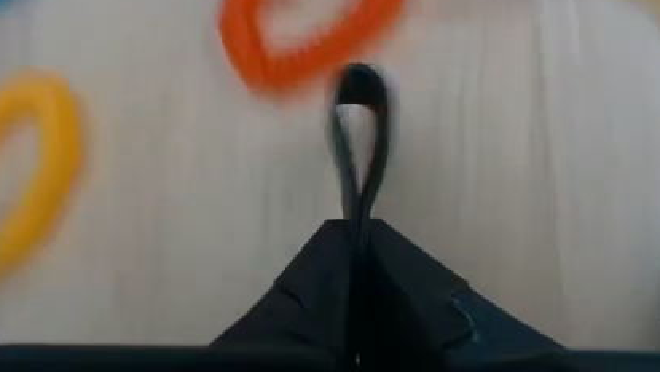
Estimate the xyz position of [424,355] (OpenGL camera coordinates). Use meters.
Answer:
(0.012, -0.021, -0.066)

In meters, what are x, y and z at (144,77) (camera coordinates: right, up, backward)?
(-0.052, 0.030, -0.140)

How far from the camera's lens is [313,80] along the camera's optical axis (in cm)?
13.2

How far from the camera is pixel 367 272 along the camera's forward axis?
0.300 feet

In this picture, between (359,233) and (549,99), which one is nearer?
(359,233)

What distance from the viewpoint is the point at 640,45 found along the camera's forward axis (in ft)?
0.398

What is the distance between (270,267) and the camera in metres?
0.126

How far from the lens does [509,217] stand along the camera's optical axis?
120 millimetres

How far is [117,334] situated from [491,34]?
120 millimetres

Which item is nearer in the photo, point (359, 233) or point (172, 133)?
point (359, 233)

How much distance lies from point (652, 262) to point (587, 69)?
45 millimetres

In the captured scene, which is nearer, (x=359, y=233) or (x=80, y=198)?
(x=359, y=233)

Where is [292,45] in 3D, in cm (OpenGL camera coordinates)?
(-1.0, 3.7, -13.4)

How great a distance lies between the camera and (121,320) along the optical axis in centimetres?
12.9

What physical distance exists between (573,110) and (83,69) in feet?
0.427

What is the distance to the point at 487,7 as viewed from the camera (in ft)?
0.421

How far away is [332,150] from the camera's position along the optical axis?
12.7 centimetres

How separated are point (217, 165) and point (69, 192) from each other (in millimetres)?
43

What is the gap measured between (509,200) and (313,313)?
0.230 feet

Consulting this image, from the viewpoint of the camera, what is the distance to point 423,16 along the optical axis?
13.0 cm

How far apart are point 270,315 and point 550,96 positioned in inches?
3.55
